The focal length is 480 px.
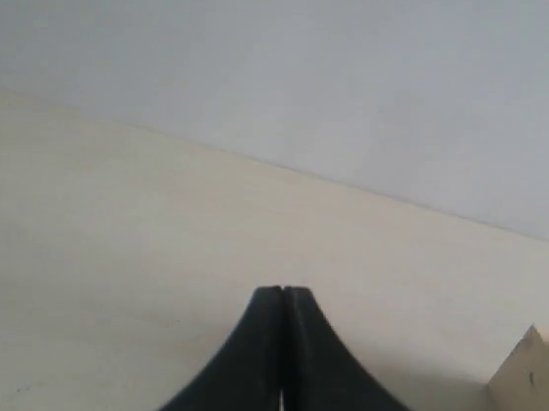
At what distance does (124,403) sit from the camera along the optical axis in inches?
12.93

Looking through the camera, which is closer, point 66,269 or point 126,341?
point 126,341

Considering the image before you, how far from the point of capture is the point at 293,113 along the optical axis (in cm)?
66.0

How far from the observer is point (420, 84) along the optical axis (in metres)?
0.627

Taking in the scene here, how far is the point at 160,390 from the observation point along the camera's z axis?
34.4 centimetres

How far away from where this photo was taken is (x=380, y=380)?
1.340ft

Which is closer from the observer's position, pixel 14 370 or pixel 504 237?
pixel 14 370

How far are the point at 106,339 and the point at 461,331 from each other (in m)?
0.341

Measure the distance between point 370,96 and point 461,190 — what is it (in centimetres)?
20.2

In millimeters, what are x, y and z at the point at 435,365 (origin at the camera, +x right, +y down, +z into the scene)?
(146, 145, 442)

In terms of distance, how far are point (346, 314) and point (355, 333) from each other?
0.025 meters

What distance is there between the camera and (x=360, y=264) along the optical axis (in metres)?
0.546

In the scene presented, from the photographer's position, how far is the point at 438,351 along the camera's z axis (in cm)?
45.8

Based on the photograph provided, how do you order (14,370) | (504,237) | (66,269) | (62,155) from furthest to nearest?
(504,237), (62,155), (66,269), (14,370)

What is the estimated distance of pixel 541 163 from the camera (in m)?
0.676

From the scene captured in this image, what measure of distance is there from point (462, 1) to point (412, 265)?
12.57 inches

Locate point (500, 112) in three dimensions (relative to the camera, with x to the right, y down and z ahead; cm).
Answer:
(30.0, -12.4, 64.0)

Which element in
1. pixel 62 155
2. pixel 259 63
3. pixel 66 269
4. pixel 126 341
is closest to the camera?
pixel 126 341

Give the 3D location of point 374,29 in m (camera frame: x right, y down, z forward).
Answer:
(0.124, -0.218, 0.594)

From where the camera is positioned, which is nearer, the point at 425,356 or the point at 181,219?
the point at 425,356

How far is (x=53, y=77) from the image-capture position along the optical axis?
65.6 centimetres

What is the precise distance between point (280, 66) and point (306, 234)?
226mm

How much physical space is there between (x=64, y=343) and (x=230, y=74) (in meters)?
0.402
